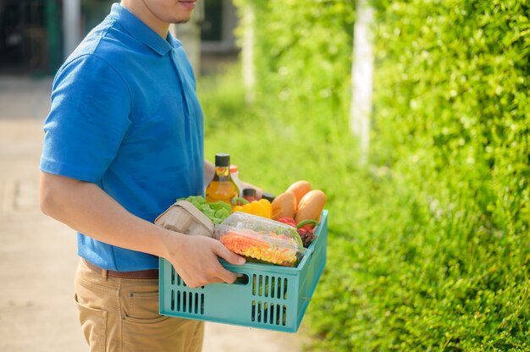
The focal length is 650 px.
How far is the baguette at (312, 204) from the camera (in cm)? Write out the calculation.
Edge pixels: (317, 189), (317, 222)
Actual span ≈ 12.0 cm
Apparent span = 222 − 189 = 33 px
Depth = focal length × actual span ÷ apparent span = 650 × 12.0 ÷ 33 = 236.4 cm
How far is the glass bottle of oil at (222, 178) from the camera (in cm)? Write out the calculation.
Edge pixels: (225, 153), (221, 201)
Actual span ≈ 17.1 cm
Apparent span = √((225 − 221)² + (201 − 153)²) = 48 px
Depth = focal length × actual span ÷ apparent span = 650 × 17.1 ÷ 48 = 231.6 cm
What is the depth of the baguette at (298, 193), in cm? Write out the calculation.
Edge pixels: (311, 186), (295, 205)
Actual span ≈ 9.6 cm
Apparent span = √((311 − 295)² + (205 − 186)²) = 25 px
Depth = focal length × actual span ÷ apparent span = 650 × 9.6 ÷ 25 = 249.6 cm
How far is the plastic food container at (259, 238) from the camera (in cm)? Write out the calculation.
Edge pixels: (216, 228), (304, 250)
Actual span ≈ 27.2 cm
Apparent span = √((304 − 216)² + (250 − 228)²) = 91 px
Depth = focal length × actual span ÷ apparent span = 650 × 27.2 ÷ 91 = 194.3 cm
